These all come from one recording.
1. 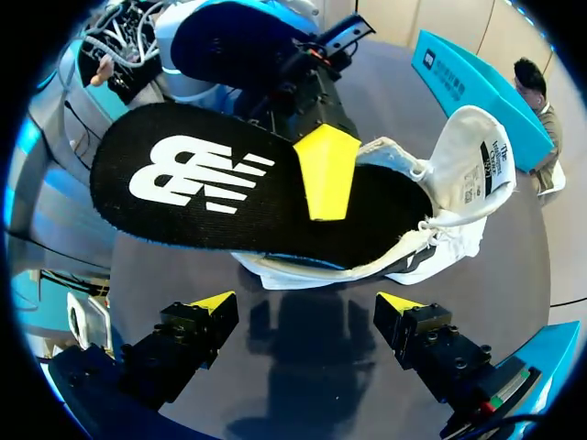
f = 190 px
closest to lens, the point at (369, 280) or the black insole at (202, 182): The black insole at (202, 182)
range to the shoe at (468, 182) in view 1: 9.2 centimeters
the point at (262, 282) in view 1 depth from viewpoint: 19.2 centimeters
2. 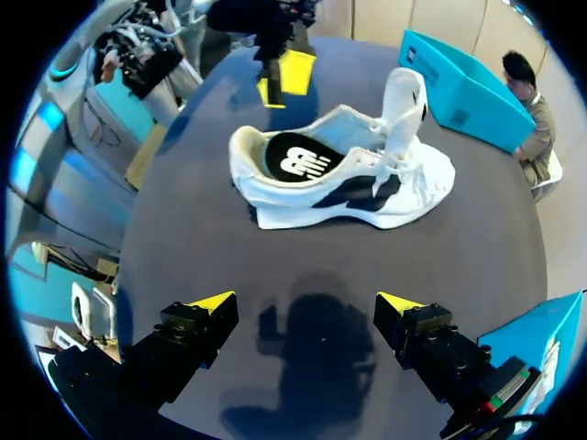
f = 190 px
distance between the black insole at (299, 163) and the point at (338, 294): 15.4 centimeters
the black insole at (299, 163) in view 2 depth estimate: 19.3 centimeters
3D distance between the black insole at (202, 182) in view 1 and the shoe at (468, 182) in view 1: 14.8 centimeters
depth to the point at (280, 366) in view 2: 18.8 centimeters
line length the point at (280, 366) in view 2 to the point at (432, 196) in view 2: 27.8 centimeters
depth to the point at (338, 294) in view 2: 21.4 centimeters
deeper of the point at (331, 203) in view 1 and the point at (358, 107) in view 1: The point at (358, 107) in view 1
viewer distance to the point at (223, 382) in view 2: 17.9 centimeters
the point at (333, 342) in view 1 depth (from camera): 17.7 centimeters
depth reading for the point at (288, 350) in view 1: 17.6 centimeters
